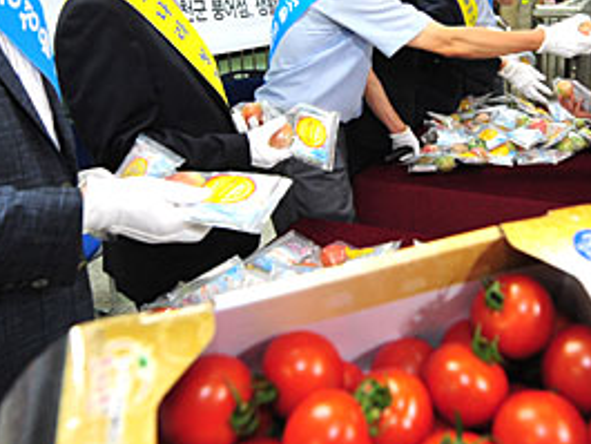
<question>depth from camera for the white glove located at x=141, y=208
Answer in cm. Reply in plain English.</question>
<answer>122 cm from the camera.</answer>
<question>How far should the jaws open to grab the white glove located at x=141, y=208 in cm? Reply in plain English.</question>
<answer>Around 10 cm across.</answer>
